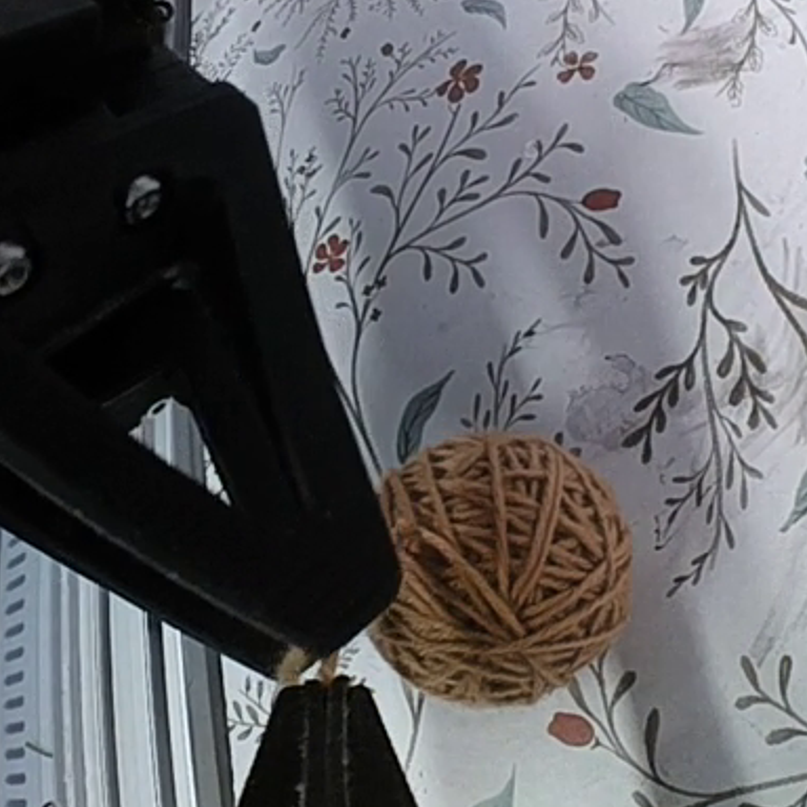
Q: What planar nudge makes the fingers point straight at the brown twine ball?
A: 2.9cm to the right / 0.9cm up.
